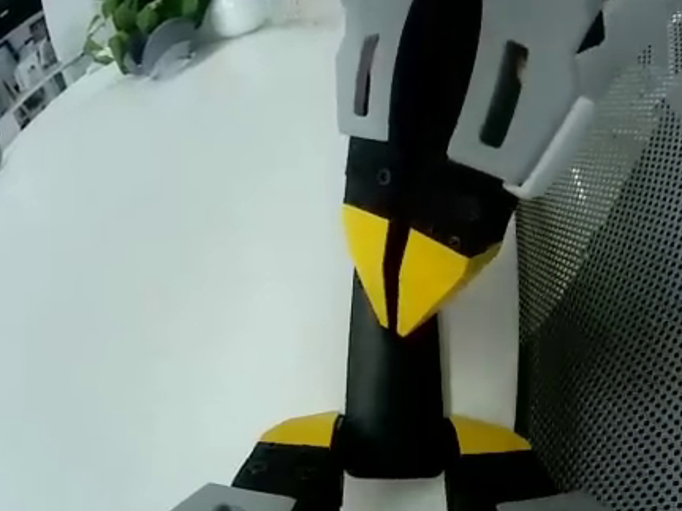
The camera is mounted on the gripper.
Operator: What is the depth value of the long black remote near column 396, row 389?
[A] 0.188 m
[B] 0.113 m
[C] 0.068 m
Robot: B
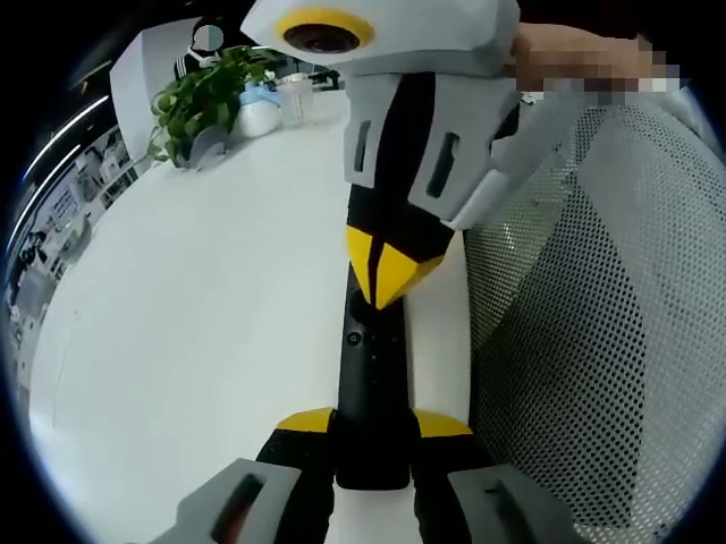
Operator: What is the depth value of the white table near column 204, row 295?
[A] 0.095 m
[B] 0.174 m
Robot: B
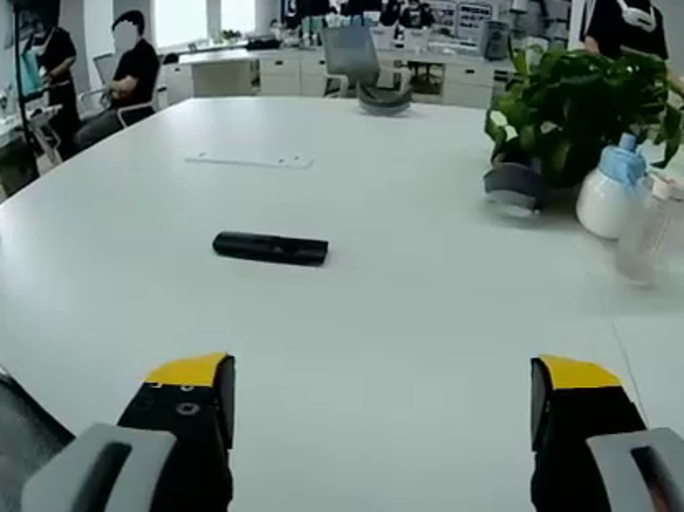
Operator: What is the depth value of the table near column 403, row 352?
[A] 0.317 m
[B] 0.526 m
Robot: A
